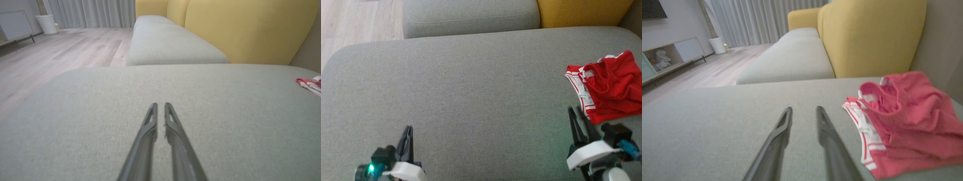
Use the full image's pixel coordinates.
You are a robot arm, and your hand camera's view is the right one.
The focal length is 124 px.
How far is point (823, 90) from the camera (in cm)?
38.7
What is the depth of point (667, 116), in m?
0.372
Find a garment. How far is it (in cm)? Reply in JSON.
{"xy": [905, 126], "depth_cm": 17.4}
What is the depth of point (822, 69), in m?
0.652
